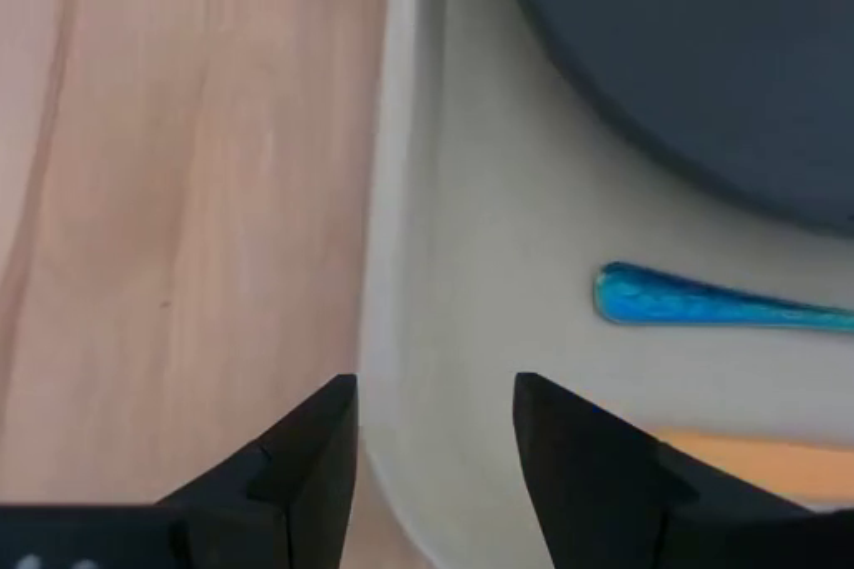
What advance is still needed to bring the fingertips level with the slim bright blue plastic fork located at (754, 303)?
0.062 m.
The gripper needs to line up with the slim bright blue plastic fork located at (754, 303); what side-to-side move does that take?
Right by 0.108 m.
